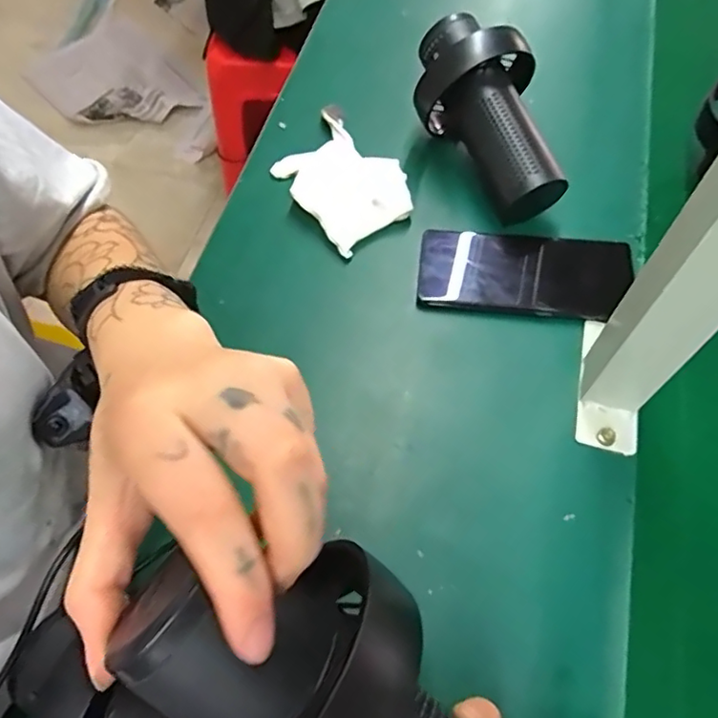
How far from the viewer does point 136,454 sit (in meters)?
0.171

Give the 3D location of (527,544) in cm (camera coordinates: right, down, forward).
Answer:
(10.6, 11.7, 36.5)

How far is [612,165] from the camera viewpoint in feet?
1.693

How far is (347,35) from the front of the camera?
0.615 meters

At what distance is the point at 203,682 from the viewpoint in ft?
0.568

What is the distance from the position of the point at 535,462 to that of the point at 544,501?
0.026 meters

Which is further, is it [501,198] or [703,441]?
[703,441]

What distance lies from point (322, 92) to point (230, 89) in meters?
0.607

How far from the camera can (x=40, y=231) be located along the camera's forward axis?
1.081 feet

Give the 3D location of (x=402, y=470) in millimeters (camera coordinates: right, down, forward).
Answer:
(30, 76, 396)

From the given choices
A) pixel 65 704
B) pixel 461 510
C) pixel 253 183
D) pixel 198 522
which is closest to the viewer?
pixel 198 522

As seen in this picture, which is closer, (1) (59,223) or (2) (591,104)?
(1) (59,223)

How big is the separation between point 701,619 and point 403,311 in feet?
2.392

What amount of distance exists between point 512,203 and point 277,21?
711 millimetres

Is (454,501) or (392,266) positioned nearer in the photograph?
(454,501)

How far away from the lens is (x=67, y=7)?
180.0 centimetres

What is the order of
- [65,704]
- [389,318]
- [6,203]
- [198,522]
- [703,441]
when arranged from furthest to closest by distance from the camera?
[703,441] > [389,318] > [6,203] > [65,704] > [198,522]

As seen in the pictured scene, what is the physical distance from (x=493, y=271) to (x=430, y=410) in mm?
121

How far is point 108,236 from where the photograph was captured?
1.157ft

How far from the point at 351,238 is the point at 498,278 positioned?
120mm

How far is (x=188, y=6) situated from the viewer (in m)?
1.812

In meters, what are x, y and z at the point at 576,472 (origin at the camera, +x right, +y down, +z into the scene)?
(0.142, 0.074, 0.380)

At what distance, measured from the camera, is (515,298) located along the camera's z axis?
0.440 meters
